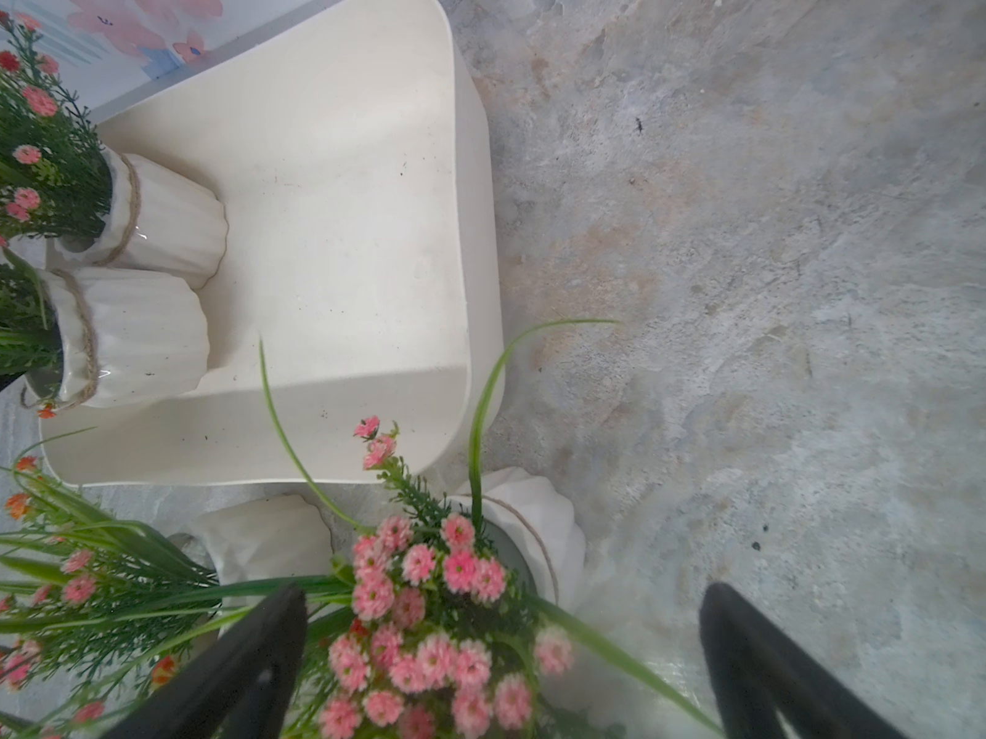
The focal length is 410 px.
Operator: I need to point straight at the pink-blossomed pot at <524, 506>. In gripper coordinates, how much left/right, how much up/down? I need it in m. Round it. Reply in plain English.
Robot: The in-plane displacement from the gripper axis to the pink-blossomed pot at <524, 506> amounts to 0.01 m to the right and 0.06 m down.
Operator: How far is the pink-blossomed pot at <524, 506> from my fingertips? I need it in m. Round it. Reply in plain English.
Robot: The separation between the fingertips and the pink-blossomed pot at <524, 506> measures 0.11 m.
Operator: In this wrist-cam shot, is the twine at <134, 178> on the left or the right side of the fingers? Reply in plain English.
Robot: The lateral correction needed for the twine at <134, 178> is to the left.
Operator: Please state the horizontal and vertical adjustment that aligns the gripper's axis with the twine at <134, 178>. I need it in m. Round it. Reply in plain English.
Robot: Aligning the claw with the twine at <134, 178> in the gripper's own frame takes 0.27 m to the left and 0.07 m up.
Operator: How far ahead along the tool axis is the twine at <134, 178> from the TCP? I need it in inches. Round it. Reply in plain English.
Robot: Moving straight along its axis, the tool tip reaches the level of the twine at <134, 178> after 10 in.
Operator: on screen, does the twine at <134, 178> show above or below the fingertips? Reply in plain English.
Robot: The twine at <134, 178> appears above the fingertips in the picture.
